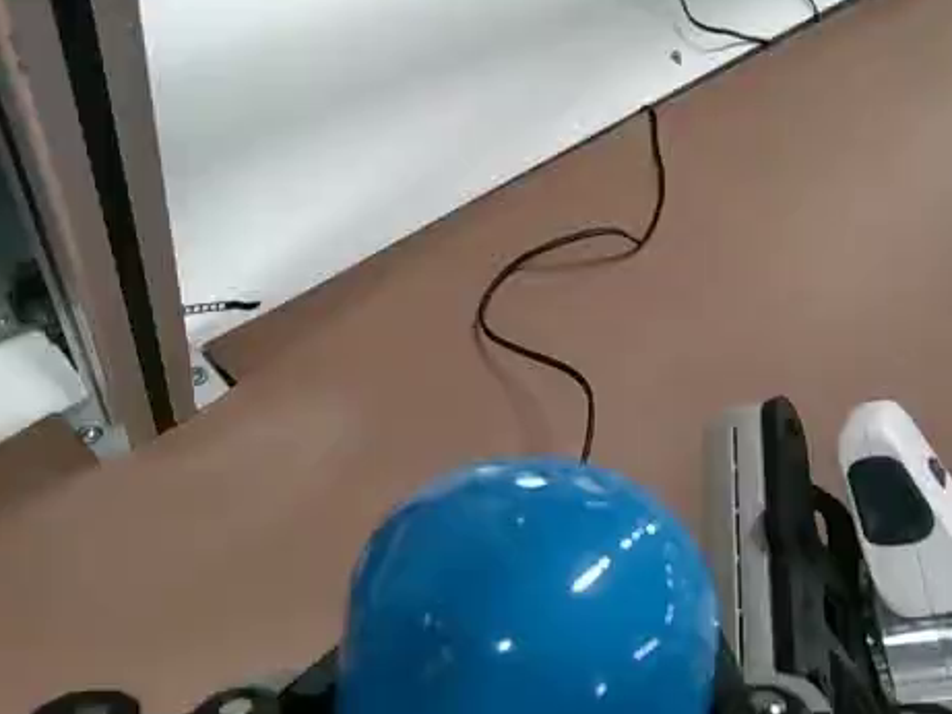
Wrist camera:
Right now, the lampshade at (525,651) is 0.058 m from the gripper tips.
